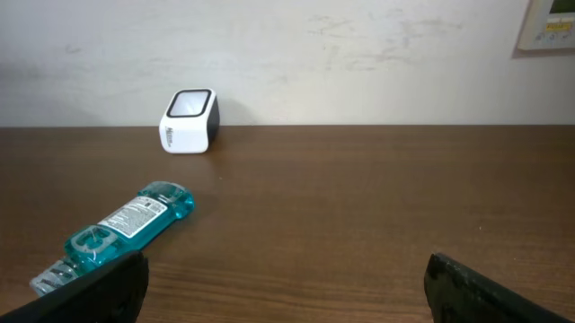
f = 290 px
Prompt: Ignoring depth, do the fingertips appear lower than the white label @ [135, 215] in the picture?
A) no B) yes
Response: B) yes

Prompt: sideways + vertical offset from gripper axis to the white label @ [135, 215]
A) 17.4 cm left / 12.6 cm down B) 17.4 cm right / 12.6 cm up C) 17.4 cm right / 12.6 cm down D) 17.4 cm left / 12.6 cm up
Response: A) 17.4 cm left / 12.6 cm down

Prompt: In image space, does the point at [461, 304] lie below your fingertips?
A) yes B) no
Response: A) yes

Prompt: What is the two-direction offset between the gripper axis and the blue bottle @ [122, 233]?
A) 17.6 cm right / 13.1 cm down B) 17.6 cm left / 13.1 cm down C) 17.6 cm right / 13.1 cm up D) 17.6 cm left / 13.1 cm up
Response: B) 17.6 cm left / 13.1 cm down

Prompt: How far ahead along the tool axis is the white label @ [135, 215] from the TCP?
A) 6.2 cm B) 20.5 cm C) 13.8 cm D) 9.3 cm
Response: B) 20.5 cm

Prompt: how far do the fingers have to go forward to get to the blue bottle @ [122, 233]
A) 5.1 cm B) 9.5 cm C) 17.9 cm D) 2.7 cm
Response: C) 17.9 cm

